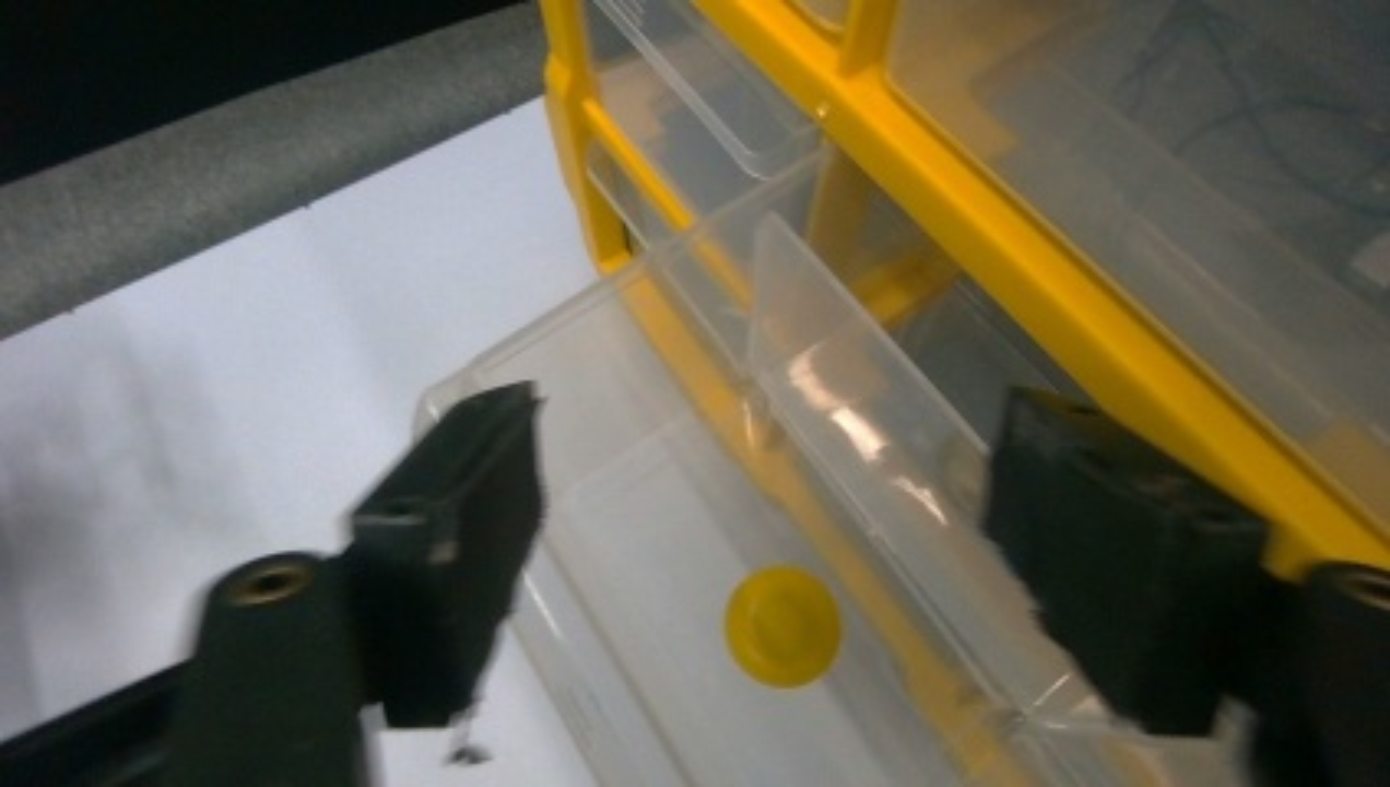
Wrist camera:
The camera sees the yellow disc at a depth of seven inches.
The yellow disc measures one inch across.
